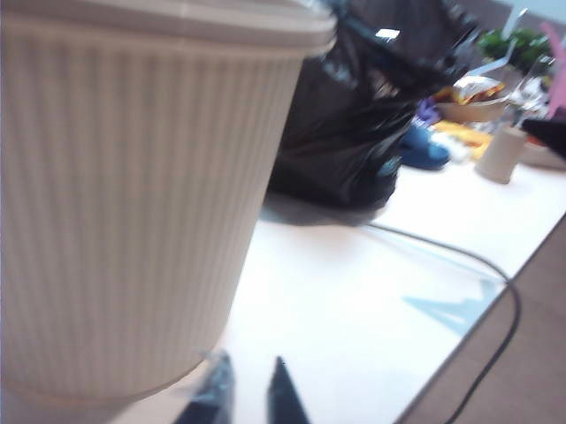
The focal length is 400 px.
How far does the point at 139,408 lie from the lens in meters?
0.28

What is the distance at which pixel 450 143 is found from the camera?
0.89m

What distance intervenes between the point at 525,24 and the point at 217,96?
2.75 m

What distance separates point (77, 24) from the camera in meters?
0.12

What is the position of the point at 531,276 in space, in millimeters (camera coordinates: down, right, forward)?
(324, 1216, 2043)

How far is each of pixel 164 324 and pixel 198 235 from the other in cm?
6.9

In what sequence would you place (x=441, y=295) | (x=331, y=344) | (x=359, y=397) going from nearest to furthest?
1. (x=359, y=397)
2. (x=331, y=344)
3. (x=441, y=295)

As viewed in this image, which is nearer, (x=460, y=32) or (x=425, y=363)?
(x=425, y=363)

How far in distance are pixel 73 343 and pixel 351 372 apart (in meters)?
0.21

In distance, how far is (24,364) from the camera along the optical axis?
9.64 inches

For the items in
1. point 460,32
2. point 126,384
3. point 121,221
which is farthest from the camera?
point 460,32

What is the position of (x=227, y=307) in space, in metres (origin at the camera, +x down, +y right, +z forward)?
(0.075, -0.050, 0.317)

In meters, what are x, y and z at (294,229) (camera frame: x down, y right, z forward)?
(0.021, 0.004, 0.509)

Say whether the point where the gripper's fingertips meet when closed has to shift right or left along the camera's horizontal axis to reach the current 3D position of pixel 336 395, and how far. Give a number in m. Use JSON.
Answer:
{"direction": "right", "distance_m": 0.045}

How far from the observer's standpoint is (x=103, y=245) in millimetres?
190

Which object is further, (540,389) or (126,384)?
(540,389)

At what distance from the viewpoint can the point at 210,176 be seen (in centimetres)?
19.6

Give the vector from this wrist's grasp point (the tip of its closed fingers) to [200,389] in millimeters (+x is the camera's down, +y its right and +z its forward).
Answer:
(92, -57, 202)

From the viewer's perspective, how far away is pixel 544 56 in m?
1.36

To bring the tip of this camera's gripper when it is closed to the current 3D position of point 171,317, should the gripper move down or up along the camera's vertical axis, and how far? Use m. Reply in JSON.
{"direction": "down", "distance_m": 0.026}

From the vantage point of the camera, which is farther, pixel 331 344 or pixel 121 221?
pixel 331 344

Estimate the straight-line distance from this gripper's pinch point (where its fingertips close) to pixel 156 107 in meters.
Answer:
0.11

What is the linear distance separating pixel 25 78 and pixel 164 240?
9.4 centimetres

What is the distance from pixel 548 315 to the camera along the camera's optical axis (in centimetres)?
178.8

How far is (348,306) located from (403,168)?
0.44 meters

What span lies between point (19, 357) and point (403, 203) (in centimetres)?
53.7

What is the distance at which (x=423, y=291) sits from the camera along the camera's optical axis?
1.498 ft
